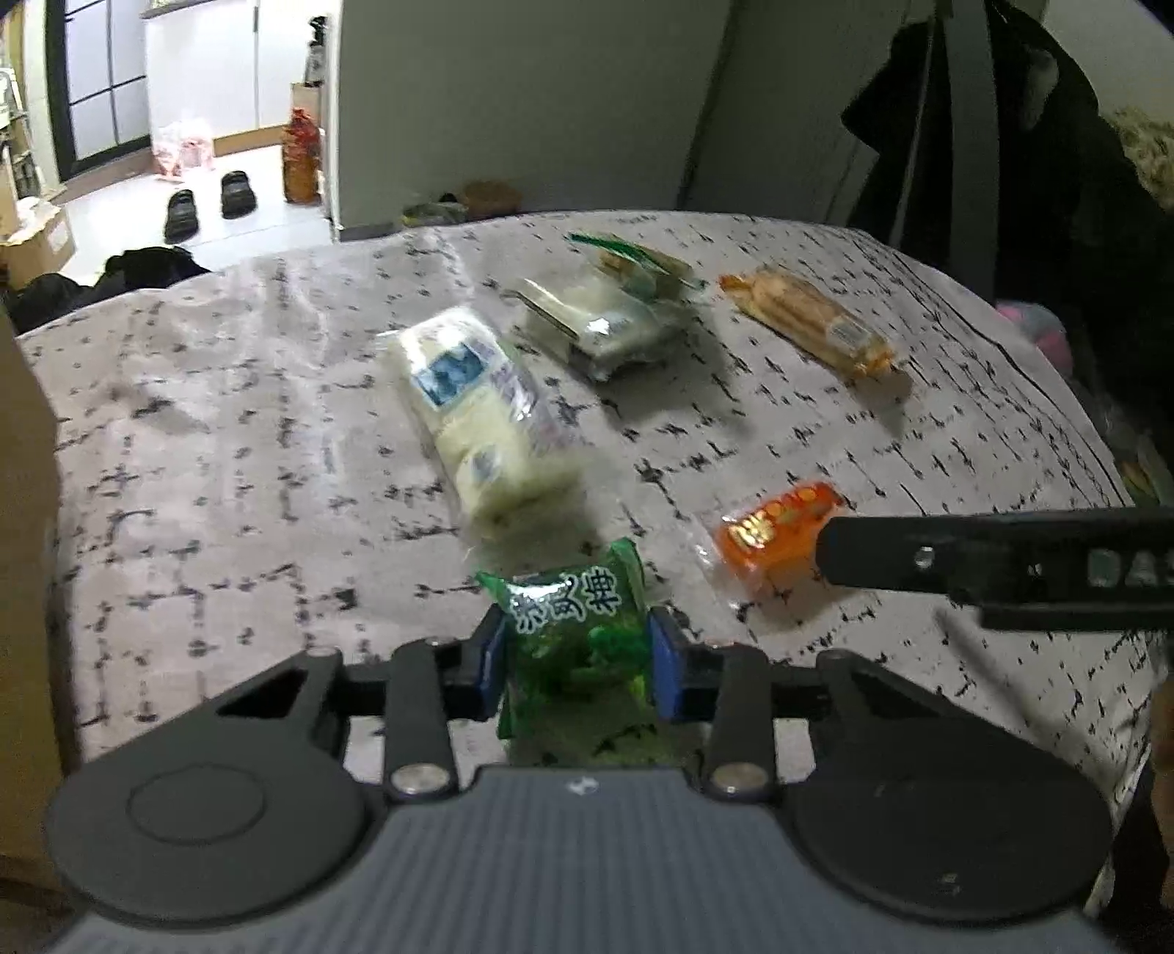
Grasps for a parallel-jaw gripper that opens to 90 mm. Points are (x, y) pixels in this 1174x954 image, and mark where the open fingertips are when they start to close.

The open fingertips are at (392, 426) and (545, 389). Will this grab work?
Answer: Yes

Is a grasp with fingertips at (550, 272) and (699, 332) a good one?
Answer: Yes

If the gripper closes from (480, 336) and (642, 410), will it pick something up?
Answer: No

